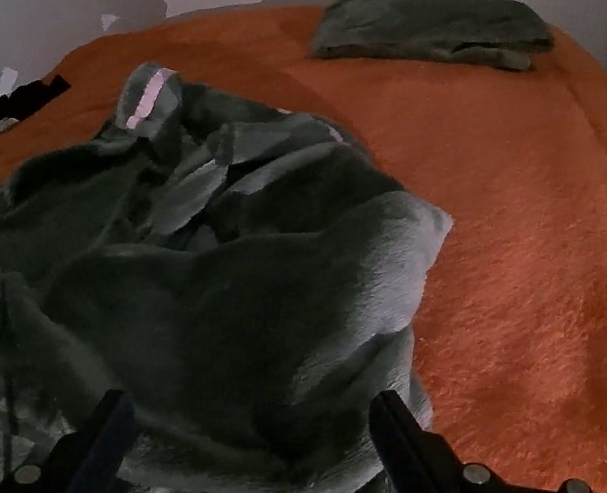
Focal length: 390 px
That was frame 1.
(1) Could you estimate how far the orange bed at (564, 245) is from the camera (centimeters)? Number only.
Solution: 27.2
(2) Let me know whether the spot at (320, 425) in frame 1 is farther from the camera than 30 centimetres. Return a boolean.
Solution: false
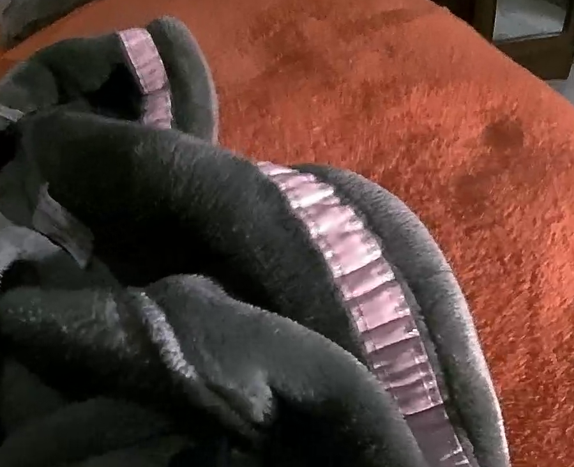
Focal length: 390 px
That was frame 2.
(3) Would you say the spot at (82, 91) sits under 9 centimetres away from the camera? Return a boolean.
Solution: false
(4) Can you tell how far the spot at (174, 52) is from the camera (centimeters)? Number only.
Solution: 20.9
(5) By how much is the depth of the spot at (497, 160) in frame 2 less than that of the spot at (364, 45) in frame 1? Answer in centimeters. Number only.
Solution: 31.1
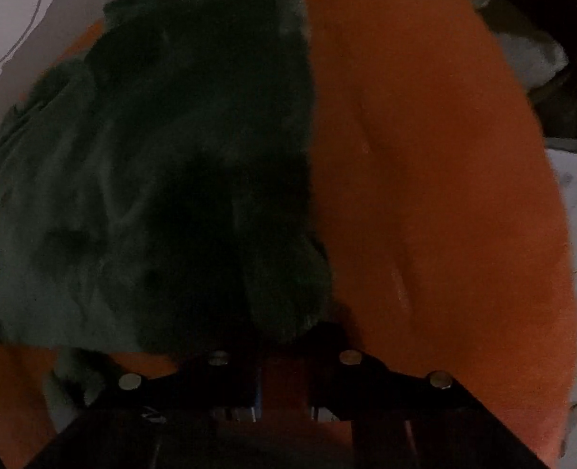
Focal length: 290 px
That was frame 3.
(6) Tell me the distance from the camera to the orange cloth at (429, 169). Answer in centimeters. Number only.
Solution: 13.7
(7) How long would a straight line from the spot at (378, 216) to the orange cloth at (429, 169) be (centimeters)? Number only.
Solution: 3.7
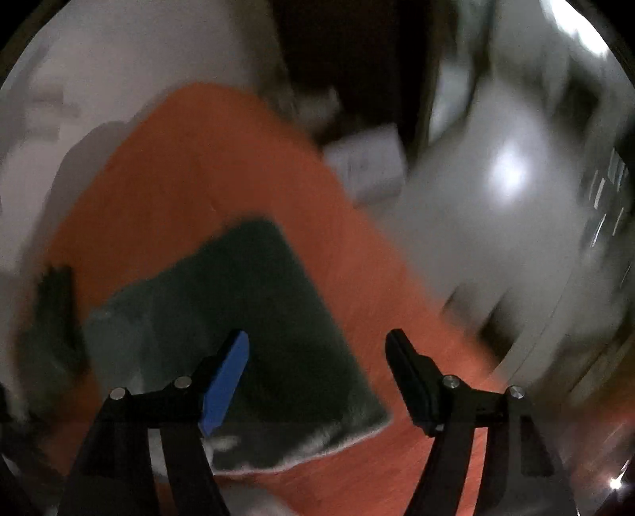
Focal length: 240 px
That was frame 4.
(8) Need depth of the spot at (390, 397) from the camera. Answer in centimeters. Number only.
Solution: 23.8
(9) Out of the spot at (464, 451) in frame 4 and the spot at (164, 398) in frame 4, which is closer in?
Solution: spot at (464, 451) in frame 4
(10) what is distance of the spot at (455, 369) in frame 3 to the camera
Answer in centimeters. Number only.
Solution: 12.4
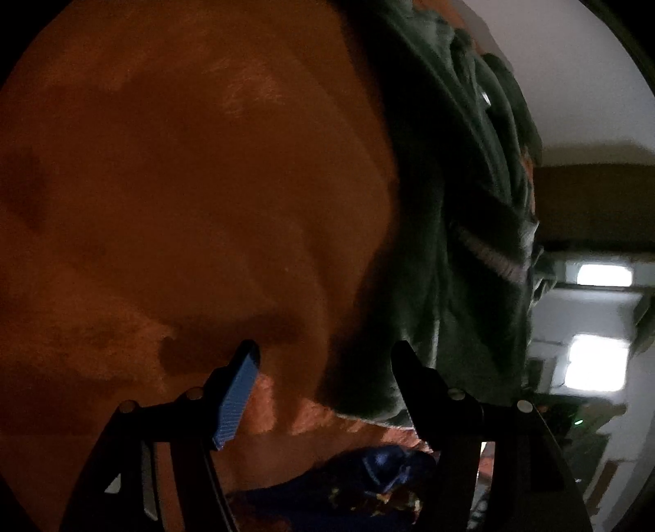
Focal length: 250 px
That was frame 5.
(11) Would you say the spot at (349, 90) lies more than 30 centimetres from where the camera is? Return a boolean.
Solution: false
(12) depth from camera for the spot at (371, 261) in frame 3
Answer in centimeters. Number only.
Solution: 13.9
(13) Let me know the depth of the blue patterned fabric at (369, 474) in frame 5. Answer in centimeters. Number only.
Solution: 16.6
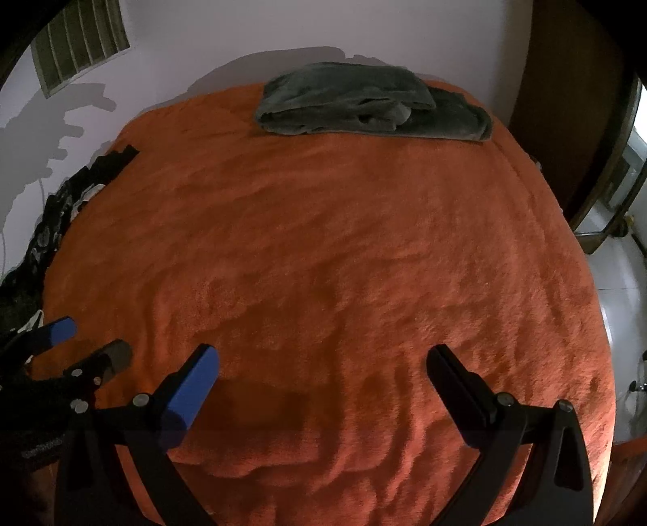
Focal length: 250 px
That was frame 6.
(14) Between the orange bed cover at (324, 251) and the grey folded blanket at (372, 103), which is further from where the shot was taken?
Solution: grey folded blanket
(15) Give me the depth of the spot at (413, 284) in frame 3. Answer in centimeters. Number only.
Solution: 13.4
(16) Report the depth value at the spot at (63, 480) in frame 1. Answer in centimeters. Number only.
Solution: 6.0
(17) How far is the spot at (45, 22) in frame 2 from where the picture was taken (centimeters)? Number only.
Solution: 46.5
